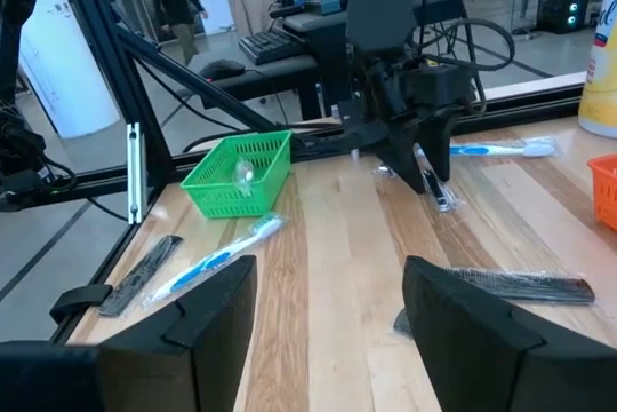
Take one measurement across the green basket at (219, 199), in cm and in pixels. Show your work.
Physical size ≈ 13.8 cm
Opposite edges: (186, 178), (289, 172)
Size in pixels = √((289 - 186)² + (178 - 172)²) = 103 px
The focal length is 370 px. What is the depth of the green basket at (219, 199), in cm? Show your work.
Depth = focal length × physical size / size in pixels = 370 × 13.8 / 103 = 49.6 cm
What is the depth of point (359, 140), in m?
0.391
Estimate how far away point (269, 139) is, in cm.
54.9
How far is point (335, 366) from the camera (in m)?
0.273
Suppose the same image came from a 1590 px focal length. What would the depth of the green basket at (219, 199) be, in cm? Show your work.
Depth = focal length × physical size / size in pixels = 1590 × 13.8 / 103 = 213.0 cm
